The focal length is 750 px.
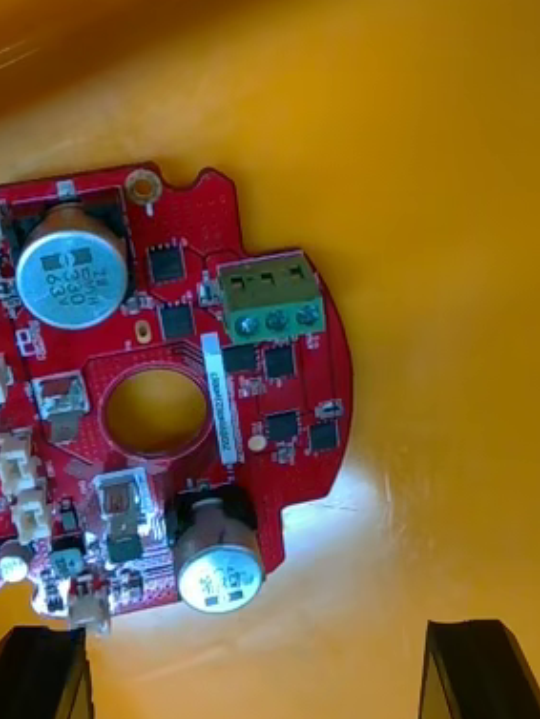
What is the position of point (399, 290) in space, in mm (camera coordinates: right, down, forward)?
(24, -13, 137)

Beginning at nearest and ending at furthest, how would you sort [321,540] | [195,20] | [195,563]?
[195,20] < [195,563] < [321,540]

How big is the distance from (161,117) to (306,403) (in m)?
0.059

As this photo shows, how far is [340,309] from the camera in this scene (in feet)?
0.455

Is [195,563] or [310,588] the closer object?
[195,563]

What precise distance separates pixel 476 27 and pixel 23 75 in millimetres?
73

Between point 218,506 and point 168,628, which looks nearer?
point 218,506

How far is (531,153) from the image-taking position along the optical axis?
0.126 metres

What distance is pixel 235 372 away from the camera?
0.137 m

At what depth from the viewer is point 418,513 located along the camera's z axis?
0.163 meters

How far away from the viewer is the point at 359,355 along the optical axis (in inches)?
5.66

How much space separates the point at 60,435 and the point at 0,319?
0.022 m

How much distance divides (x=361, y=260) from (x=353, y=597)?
8.2 centimetres

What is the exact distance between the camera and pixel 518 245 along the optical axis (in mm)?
134

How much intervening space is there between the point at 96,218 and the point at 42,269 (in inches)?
0.56

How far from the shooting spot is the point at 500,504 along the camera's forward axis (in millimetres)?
162

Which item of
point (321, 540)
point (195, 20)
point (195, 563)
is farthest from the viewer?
point (321, 540)

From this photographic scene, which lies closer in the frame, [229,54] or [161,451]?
[229,54]

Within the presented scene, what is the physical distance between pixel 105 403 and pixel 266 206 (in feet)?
0.148

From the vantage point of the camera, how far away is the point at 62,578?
0.488 feet

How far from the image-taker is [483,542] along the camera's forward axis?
16.7cm

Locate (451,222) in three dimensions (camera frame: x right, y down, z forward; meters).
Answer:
(0.032, -0.024, 0.131)

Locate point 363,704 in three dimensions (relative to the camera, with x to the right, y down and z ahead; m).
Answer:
(0.023, 0.085, 0.191)
